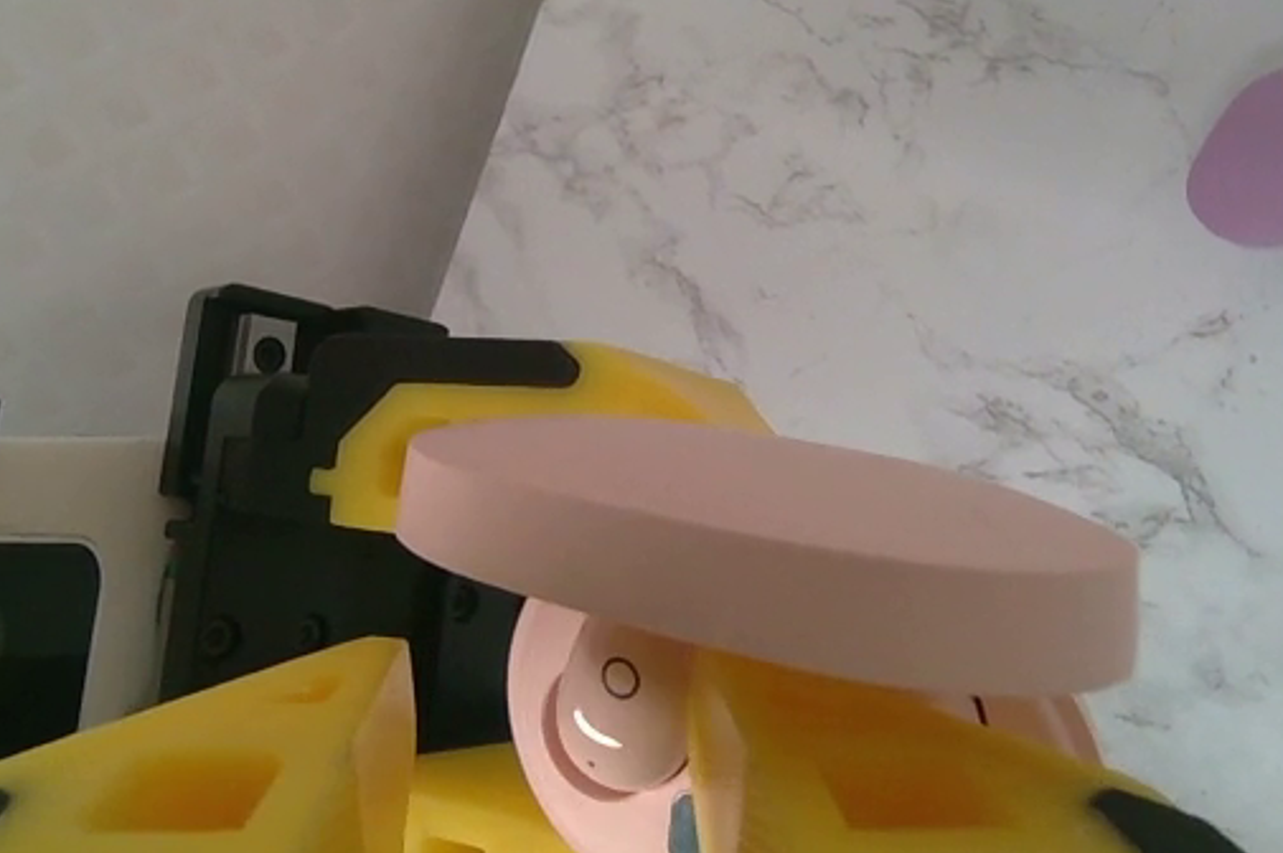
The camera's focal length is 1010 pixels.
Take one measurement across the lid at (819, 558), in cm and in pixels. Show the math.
True size: about 5.5 cm
Endpoints: (402, 480), (1136, 618)
Size in the image = sqrt((1136 - 402)^2 + (618 - 480)^2) = 747 px
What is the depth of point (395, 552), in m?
0.157
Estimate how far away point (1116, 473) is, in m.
0.365
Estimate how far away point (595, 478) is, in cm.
7.5
